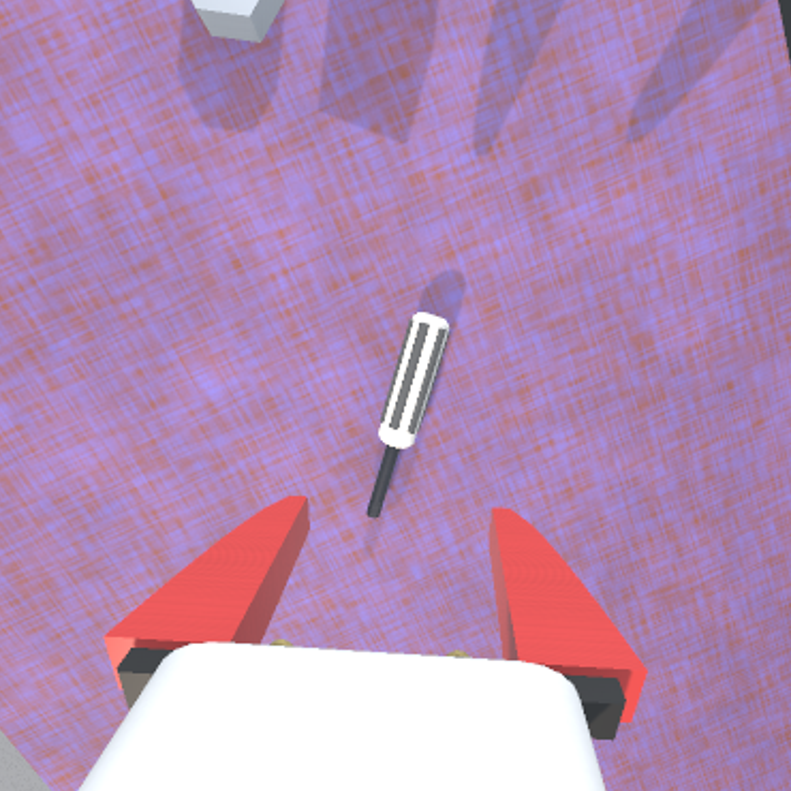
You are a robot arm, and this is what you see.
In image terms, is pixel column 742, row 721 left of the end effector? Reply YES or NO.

NO

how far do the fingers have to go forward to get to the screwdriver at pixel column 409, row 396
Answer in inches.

4 inches

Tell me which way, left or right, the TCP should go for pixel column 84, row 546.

left

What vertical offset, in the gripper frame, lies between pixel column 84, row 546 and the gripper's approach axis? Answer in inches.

down 3 inches

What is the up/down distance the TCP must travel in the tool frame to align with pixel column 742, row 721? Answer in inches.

down 9 inches

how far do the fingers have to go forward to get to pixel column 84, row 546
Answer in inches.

3 inches

